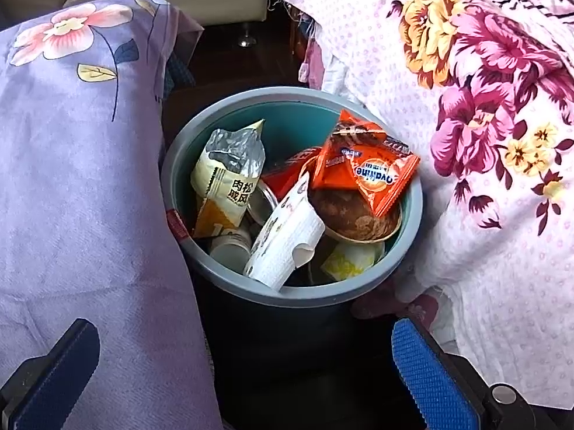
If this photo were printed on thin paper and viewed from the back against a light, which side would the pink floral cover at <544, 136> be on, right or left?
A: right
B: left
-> B
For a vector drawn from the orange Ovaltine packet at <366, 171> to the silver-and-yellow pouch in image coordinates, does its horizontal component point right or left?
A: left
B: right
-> A
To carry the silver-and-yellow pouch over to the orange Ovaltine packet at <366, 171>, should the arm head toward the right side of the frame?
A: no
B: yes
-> B
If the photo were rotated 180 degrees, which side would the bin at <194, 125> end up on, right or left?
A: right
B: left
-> A
